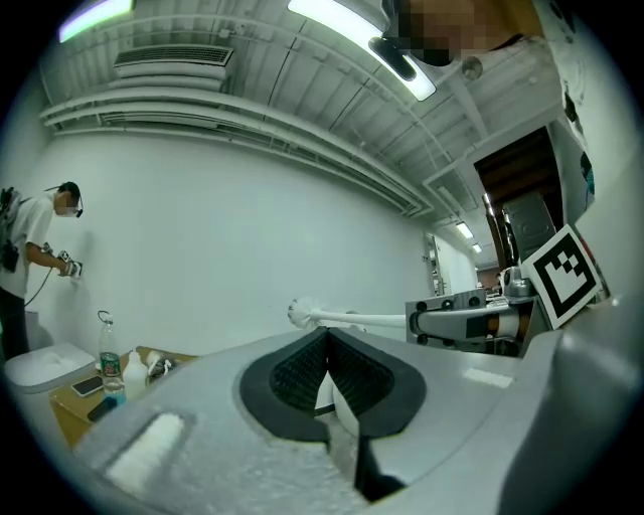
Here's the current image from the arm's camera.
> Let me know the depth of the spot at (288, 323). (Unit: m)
1.127 metres
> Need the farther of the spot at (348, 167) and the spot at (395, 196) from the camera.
the spot at (395, 196)
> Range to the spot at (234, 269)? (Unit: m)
1.036 metres
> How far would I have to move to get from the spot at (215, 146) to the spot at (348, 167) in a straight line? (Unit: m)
1.493 metres
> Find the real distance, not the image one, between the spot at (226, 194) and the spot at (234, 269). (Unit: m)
0.647 metres
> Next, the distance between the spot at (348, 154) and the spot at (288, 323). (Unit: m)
1.782 metres
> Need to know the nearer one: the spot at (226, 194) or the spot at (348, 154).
the spot at (226, 194)
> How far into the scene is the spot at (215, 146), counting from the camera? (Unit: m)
1.126 metres
